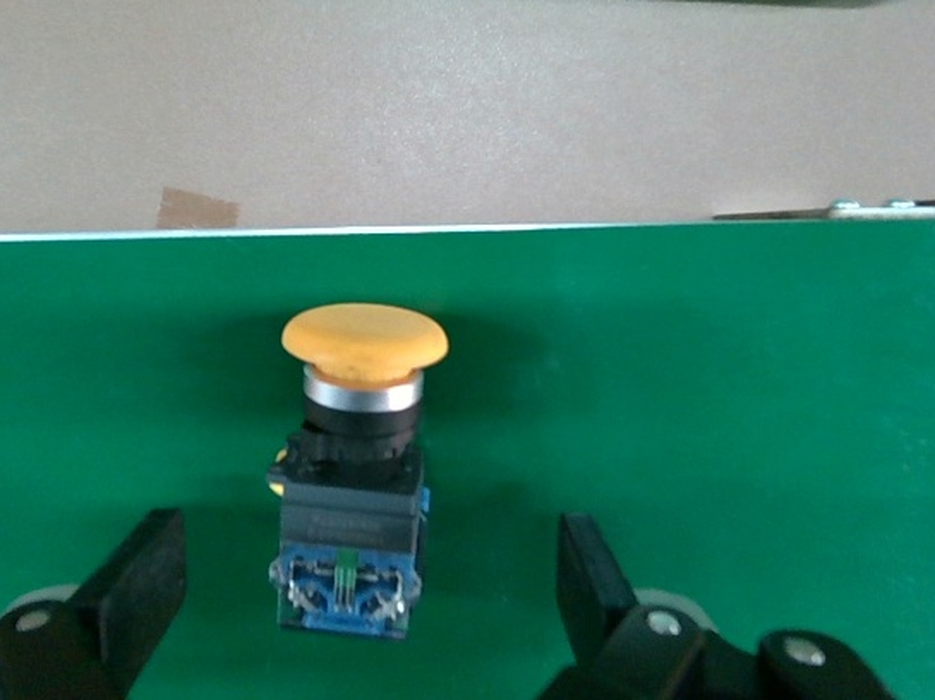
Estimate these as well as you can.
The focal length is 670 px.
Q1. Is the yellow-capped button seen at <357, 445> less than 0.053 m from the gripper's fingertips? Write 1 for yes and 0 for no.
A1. 1

